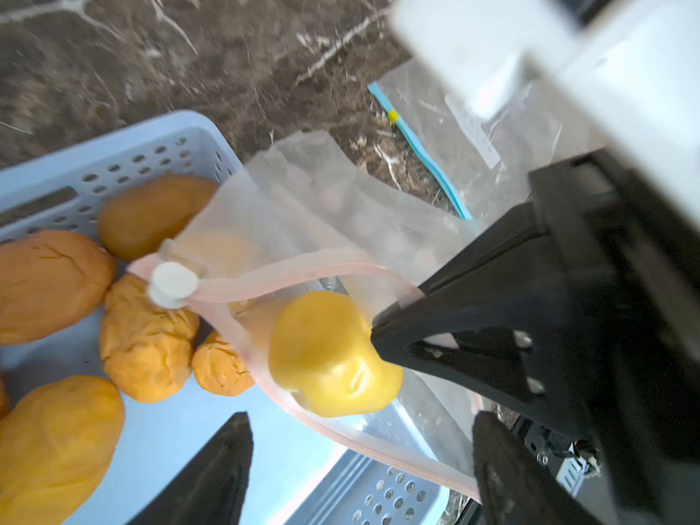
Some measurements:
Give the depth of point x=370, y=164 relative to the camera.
~0.366 m
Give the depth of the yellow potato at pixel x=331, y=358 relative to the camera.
~0.143 m
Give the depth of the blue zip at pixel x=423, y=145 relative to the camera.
~0.402 m
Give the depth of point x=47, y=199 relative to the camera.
~0.198 m
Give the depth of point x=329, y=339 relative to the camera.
~0.146 m
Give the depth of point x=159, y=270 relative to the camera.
~0.120 m
